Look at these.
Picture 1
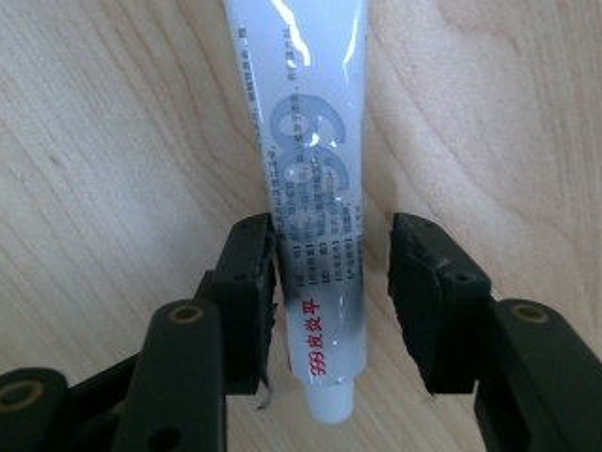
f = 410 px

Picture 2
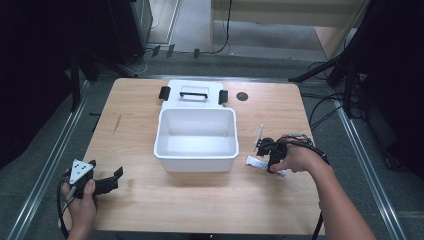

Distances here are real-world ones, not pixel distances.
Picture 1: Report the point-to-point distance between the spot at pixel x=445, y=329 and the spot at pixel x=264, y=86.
52 millimeters.
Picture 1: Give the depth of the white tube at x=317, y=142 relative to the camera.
73 millimeters.
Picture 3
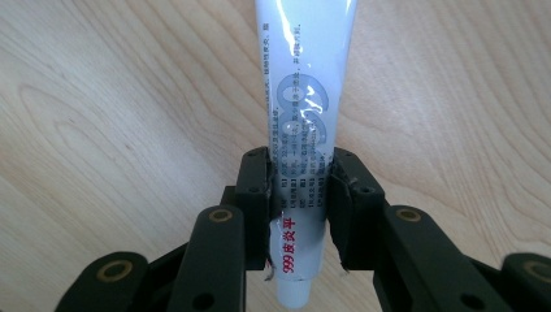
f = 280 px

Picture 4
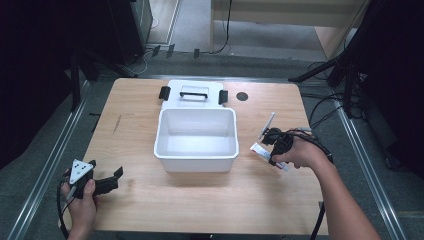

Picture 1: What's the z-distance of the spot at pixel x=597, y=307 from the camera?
122 millimeters.
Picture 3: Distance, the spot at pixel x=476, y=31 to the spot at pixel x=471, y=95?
27 millimeters.
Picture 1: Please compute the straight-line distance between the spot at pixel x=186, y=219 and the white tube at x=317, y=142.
50 millimeters.
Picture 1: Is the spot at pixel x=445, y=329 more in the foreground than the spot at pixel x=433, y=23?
Yes.
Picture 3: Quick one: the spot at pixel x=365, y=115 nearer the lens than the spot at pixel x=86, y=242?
Yes.
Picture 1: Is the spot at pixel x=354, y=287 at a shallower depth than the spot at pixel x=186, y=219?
Yes.
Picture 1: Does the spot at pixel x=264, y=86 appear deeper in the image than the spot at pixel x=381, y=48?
No.
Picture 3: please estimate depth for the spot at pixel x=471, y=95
128 millimeters.
